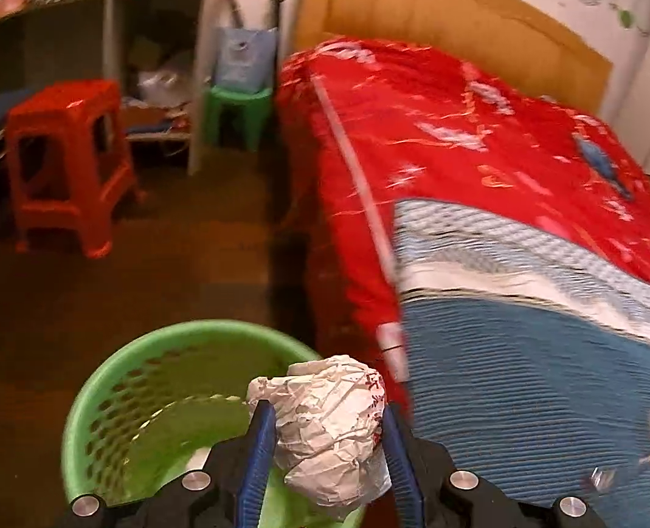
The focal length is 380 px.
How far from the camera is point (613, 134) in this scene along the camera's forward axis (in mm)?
1374

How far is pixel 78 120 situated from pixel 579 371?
3.524 feet

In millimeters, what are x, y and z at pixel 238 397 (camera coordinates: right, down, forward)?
(-114, 172, 458)

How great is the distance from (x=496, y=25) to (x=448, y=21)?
0.265 metres

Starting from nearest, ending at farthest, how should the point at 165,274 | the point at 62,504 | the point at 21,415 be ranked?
the point at 62,504 → the point at 21,415 → the point at 165,274

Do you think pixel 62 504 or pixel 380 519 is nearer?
pixel 380 519

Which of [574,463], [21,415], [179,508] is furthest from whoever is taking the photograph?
[21,415]

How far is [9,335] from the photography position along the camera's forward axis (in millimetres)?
693

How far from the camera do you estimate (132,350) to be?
31.7 centimetres

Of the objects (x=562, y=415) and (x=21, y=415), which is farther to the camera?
(x=21, y=415)

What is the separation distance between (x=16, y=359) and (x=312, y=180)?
80.9cm

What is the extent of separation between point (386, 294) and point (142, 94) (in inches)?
52.95

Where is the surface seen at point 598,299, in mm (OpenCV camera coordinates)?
(353, 32, 389)

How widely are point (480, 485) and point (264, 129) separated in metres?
1.685

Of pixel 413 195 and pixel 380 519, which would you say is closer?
pixel 380 519

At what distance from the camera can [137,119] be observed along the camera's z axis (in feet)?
4.116

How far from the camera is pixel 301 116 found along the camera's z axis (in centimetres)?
91.7

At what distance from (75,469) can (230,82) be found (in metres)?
1.567

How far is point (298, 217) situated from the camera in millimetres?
800

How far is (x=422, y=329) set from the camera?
0.324 m

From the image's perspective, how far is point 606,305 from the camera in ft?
1.263

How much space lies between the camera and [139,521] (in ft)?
0.191

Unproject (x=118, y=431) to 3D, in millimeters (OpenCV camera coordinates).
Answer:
(-216, 166, 317)
